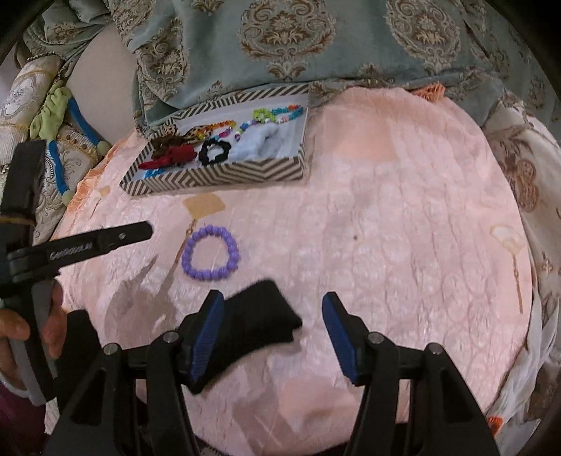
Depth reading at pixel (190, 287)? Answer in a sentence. I'd estimate 200 mm.
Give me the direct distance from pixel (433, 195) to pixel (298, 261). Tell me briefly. Close to 165 mm.
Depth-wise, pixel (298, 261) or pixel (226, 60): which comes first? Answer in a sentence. Pixel (298, 261) is in front.
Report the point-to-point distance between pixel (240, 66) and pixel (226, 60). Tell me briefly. Around 40 mm, point to point.
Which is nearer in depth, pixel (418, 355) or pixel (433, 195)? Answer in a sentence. Pixel (418, 355) is closest.
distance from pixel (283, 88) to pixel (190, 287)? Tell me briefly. Straight line: 368 mm.
